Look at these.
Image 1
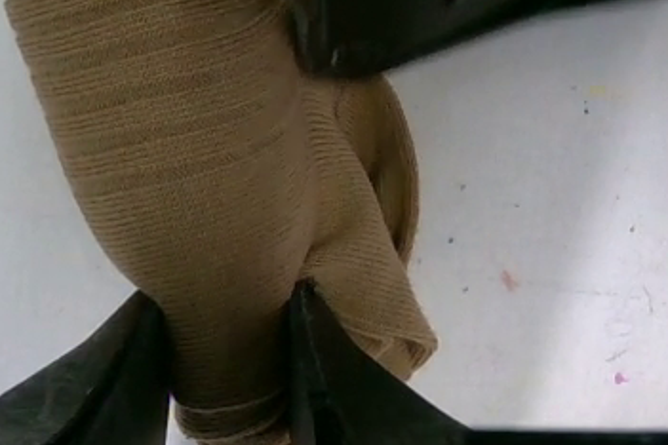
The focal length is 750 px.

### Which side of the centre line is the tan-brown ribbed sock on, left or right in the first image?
left

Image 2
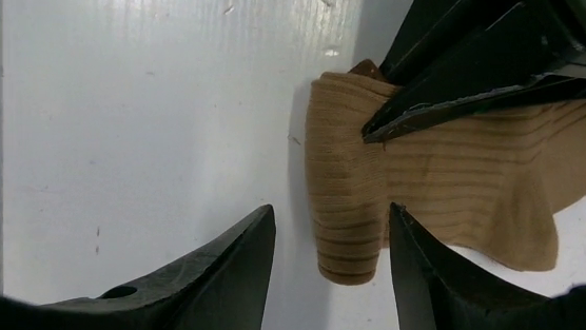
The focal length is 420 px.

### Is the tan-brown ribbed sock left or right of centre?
right

